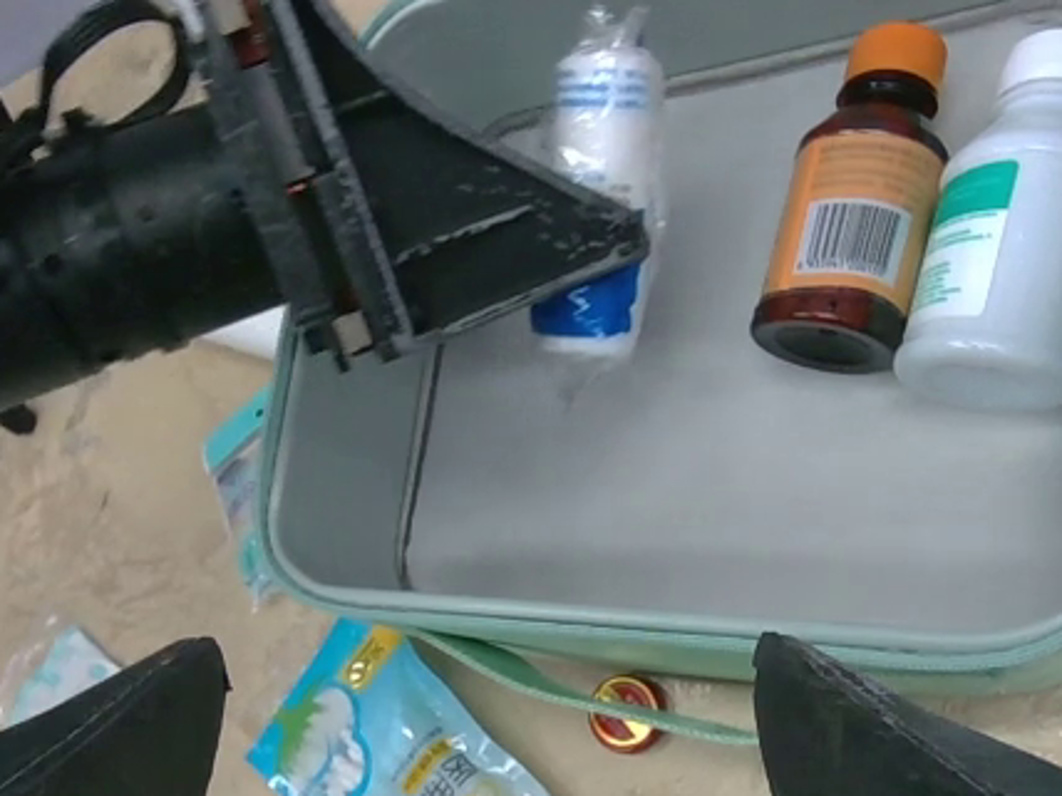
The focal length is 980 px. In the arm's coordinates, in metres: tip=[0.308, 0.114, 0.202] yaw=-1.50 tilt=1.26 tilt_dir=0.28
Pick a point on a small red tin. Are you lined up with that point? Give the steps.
Small red tin: at (621, 732)
Where the gripper would land if it went straight down: (808, 756)
Gap right in the picture: about -0.058 m
Gap up in the picture: about 0.011 m
Picture right, in the arm's axes = (cos(yaw), sin(yaw)) = (cos(-1.50), sin(-1.50)) = (0.071, -0.997)
Picture up, in the arm's axes = (-sin(yaw), cos(yaw)) = (0.997, 0.071)
Move = gap right * picture right + gap up * picture up = -0.058 * (0.071, -0.997) + 0.011 * (0.997, 0.071) = (0.007, 0.059) m
Goal = tip + move = (0.308, 0.114) + (0.007, 0.059) = (0.315, 0.173) m
Length of the move = sqrt(0.007^2 + 0.059^2) = 0.059 m
Lined up (within 0.02 m)? 0.059 >= 0.02, so no
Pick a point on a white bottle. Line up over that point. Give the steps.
White bottle: at (1006, 214)
Where the gripper would land if it went straight down: (808, 756)
Gap right in the picture: about 0.079 m
Gap up in the picture: about 0.130 m
Picture right, in the arm's axes = (cos(yaw), sin(yaw)) = (cos(-1.50), sin(-1.50)) = (0.071, -0.997)
Picture up, in the arm's axes = (-sin(yaw), cos(yaw)) = (0.997, 0.071)
Move = gap right * picture right + gap up * picture up = 0.079 * (0.071, -0.997) + 0.130 * (0.997, 0.071) = (0.135, -0.070) m
Goal = tip + move = (0.308, 0.114) + (0.135, -0.070) = (0.443, 0.044) m
Length of the move = sqrt(0.135^2 + (-0.070)^2) = 0.152 m
Already lined up (within 0.02 m)? 0.152 >= 0.02, so no
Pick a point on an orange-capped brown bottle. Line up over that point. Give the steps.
Orange-capped brown bottle: at (849, 192)
Where the gripper would land if it went straight down: (808, 756)
Gap right in the picture: about 0.043 m
Gap up in the picture: about 0.151 m
Picture right, in the arm's axes = (cos(yaw), sin(yaw)) = (cos(-1.50), sin(-1.50)) = (0.071, -0.997)
Picture up, in the arm's axes = (-sin(yaw), cos(yaw)) = (0.997, 0.071)
Move = gap right * picture right + gap up * picture up = 0.043 * (0.071, -0.997) + 0.151 * (0.997, 0.071) = (0.154, -0.032) m
Goal = tip + move = (0.308, 0.114) + (0.154, -0.032) = (0.462, 0.082) m
Length of the move = sqrt(0.154^2 + (-0.032)^2) = 0.157 m
Already lined up (within 0.02 m)? 0.157 >= 0.02, so no
